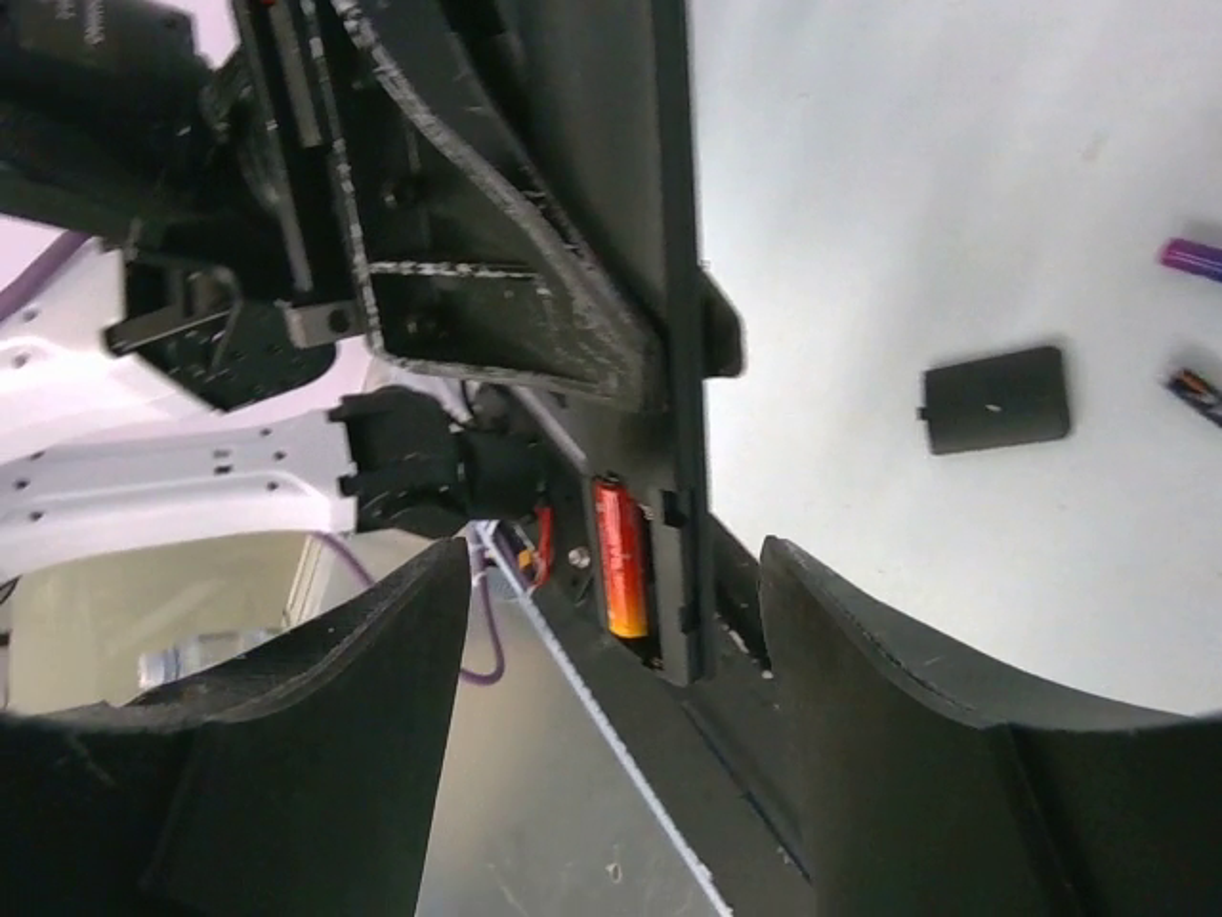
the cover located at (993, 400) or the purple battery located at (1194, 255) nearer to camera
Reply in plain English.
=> The purple battery.
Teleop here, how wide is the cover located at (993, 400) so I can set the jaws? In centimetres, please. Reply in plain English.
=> About 3.7cm, judging by the image.
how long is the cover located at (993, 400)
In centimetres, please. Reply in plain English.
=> Best guess, 5.8cm.
